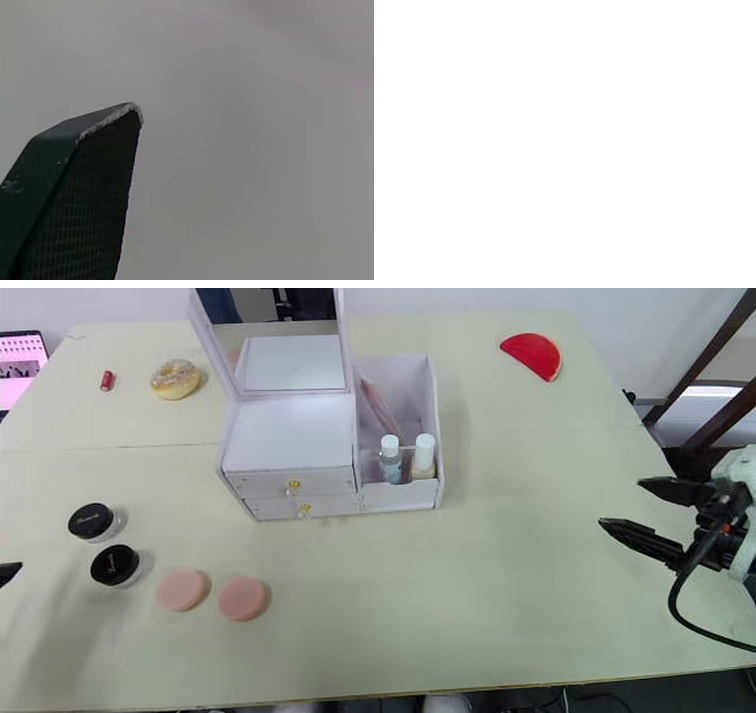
- distance camera point (91, 266)
(Unit: millimetres) Roughly is fine. Return JSON.
- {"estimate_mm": 81}
- does point (28, 250) exceed 40 millimetres in distance from the camera
Return JSON.
- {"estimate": true}
- Find the distance between point (51, 207) and the camera. (Unit: millimetres) Roughly is fine. Return JSON.
- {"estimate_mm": 68}
- Q: distance between point (51, 207) and point (28, 250)? (Unit: millimetres) Roughly is fine. Return JSON.
- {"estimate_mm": 6}
